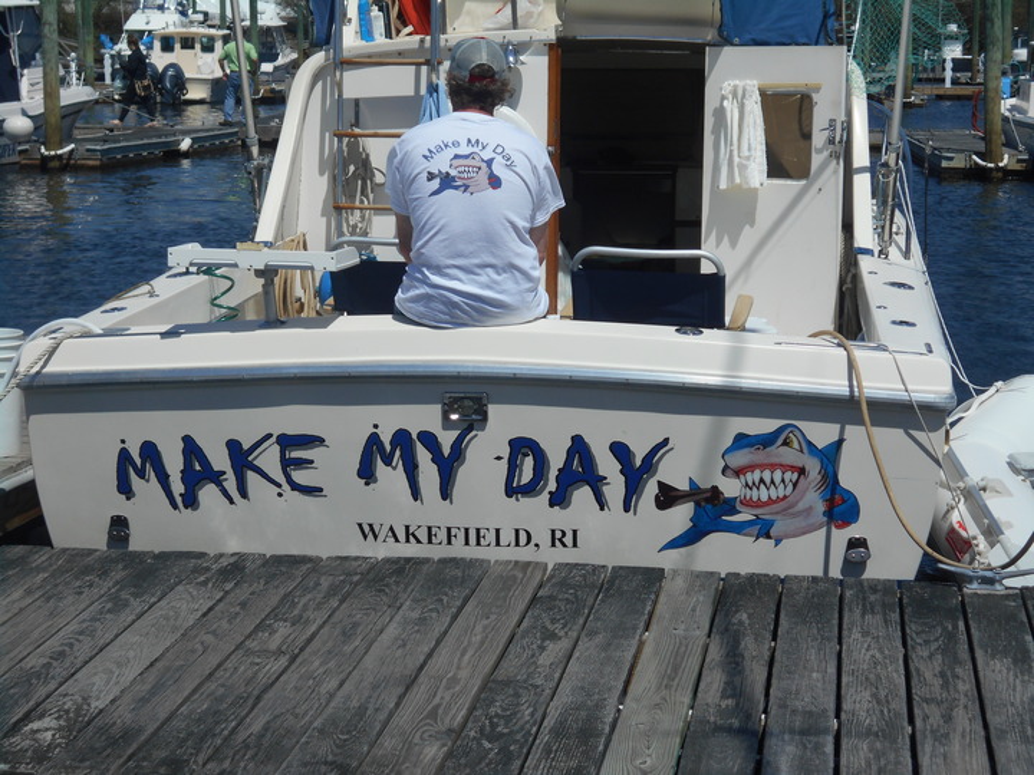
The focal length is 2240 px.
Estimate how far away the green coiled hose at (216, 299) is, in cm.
715.0
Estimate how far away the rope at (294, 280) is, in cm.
830.0
